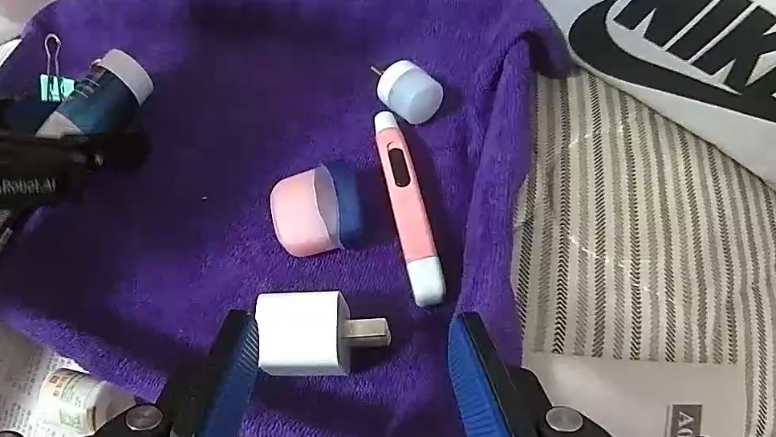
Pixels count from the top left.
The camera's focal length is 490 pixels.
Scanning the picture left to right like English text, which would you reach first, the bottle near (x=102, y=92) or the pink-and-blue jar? the bottle
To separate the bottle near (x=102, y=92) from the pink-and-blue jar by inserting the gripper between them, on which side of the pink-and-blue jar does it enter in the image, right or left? left
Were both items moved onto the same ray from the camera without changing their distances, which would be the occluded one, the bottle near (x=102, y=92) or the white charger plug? the bottle
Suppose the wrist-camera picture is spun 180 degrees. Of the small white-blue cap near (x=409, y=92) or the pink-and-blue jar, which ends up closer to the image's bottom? the small white-blue cap
